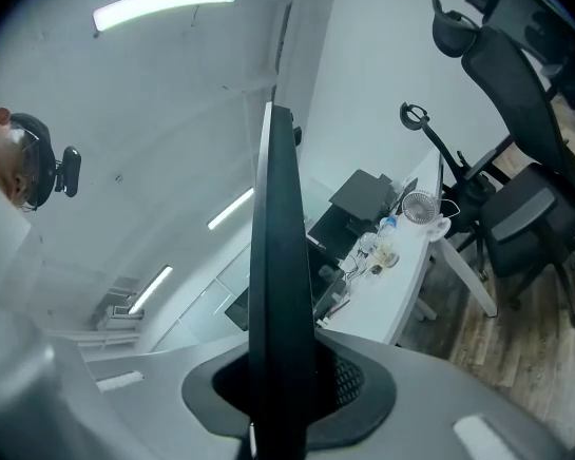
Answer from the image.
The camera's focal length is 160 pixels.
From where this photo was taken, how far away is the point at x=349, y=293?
The point at x=349, y=293 sits about 83.4 cm away.
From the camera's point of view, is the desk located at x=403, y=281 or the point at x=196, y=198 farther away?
The point at x=196, y=198, by depth.
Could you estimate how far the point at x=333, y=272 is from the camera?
91.6 cm or so.
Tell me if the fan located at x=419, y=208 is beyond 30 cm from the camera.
yes
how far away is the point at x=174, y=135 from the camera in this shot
194.8 cm from the camera.
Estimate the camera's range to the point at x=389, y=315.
Roughly 38.9 cm from the viewpoint.
